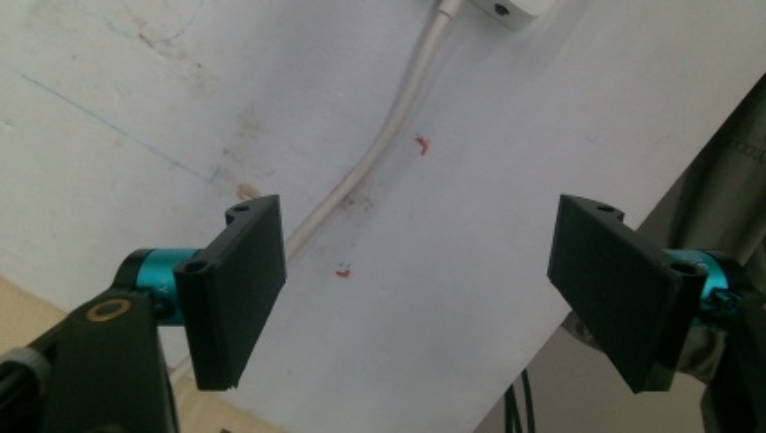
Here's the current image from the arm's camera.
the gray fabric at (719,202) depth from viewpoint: 345 mm
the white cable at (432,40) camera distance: 215 mm
